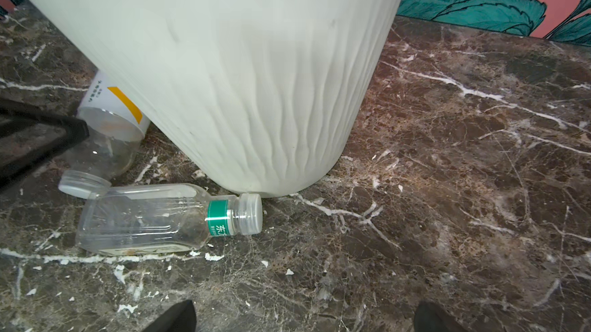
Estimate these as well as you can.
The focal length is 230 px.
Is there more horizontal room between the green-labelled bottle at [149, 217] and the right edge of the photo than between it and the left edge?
yes
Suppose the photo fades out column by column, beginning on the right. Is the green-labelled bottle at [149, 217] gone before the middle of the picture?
no
